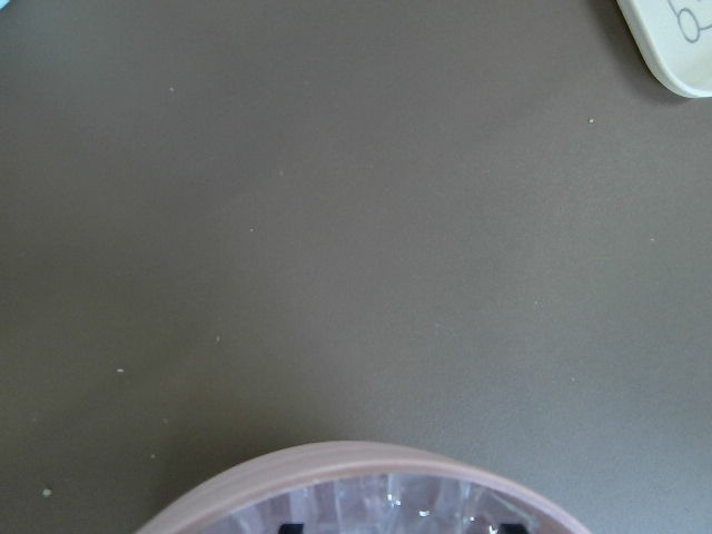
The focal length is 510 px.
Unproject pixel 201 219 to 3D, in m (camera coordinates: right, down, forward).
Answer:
(-0.065, -0.019, 0.215)

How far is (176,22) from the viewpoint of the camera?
21.1cm

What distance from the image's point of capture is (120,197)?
0.207 m

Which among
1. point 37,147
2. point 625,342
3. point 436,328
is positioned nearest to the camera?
point 37,147

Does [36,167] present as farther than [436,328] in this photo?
No

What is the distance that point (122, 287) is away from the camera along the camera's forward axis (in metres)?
0.207

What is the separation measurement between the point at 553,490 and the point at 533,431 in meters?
0.033

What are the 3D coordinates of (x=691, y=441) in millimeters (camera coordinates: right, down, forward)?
(183, 96, 280)

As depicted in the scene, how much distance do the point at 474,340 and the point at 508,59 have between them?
13.7 cm

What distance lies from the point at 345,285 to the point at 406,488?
0.287ft

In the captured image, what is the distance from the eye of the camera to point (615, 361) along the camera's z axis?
26.7 cm

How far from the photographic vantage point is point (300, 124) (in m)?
0.224

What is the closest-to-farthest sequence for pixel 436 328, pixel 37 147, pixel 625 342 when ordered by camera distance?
1. pixel 37 147
2. pixel 436 328
3. pixel 625 342

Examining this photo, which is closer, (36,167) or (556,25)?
(36,167)

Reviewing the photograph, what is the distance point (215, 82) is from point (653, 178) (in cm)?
22.5

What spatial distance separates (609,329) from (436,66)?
15.9cm

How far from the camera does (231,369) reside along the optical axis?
0.717ft

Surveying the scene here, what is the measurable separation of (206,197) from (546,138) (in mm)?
166

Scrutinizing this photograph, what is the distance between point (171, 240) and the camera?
21.2cm

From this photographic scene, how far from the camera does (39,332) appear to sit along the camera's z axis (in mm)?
200

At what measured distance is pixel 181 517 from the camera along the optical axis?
0.182 metres

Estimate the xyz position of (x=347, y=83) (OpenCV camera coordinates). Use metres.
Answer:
(-0.004, -0.081, 0.229)

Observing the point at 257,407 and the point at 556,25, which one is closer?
the point at 257,407
